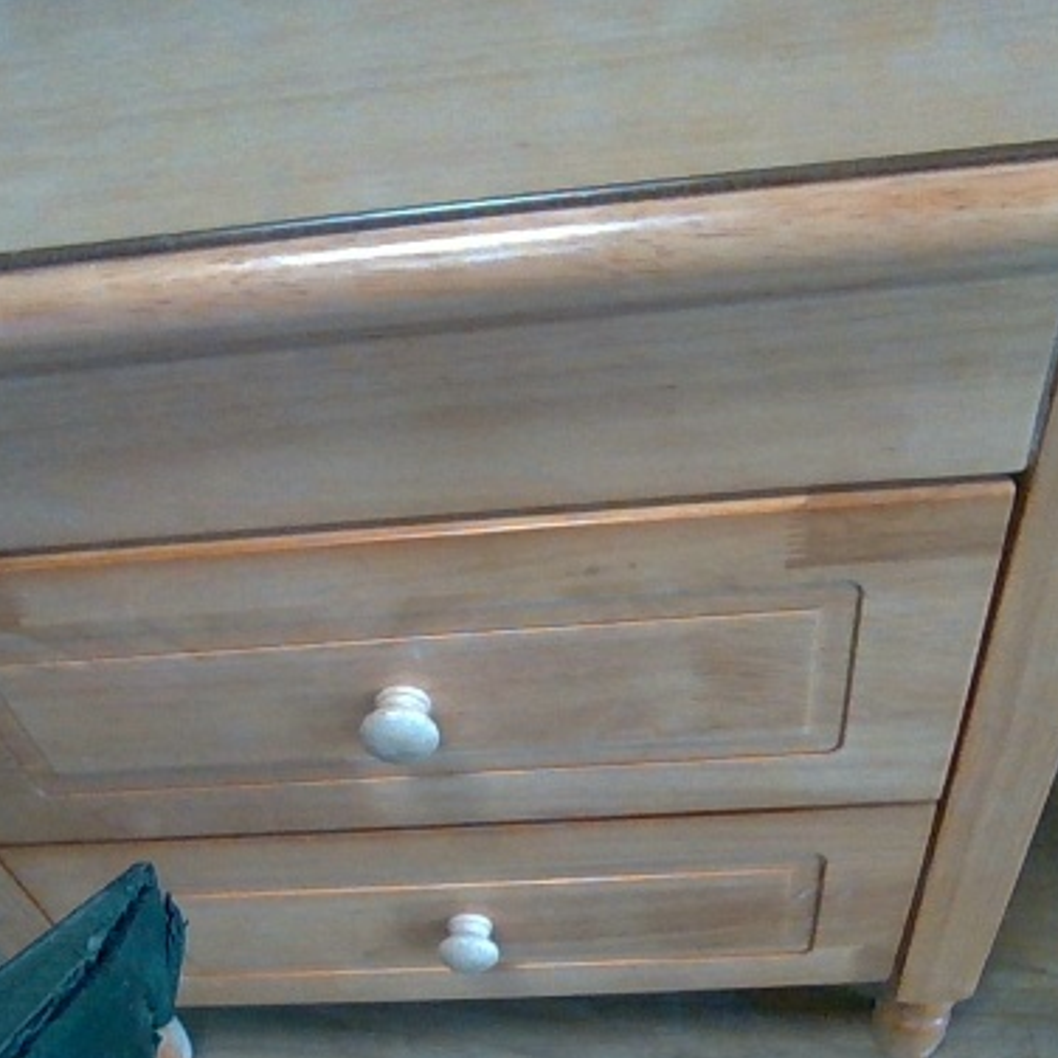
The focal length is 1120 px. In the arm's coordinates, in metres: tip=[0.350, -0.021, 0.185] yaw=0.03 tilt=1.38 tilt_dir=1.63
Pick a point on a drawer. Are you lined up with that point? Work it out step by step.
Drawer: at (730, 654)
Where the gripper would land if lowered vertically: below the picture
Error right in the picture ≈ 0.038 m
Error up in the picture ≈ 0.202 m
Picture right, in the arm's axes = (cos(yaw), sin(yaw)) = (cos(0.03), sin(0.03)) = (1.000, 0.030)
Picture up, in the arm's axes = (-sin(yaw), cos(yaw)) = (-0.030, 1.000)
Move = error right · picture right + error up · picture up = 0.038 · (1.000, 0.030) + 0.202 · (-0.030, 1.000) = (0.032, 0.203) m
Goal = tip + move = (0.350, -0.021) + (0.032, 0.203) = (0.382, 0.182) m
Length of the move = √(0.032² + 0.203²) = 0.206 m
Lined up (within 0.02 m)? 0.206 ≥ 0.02, so no
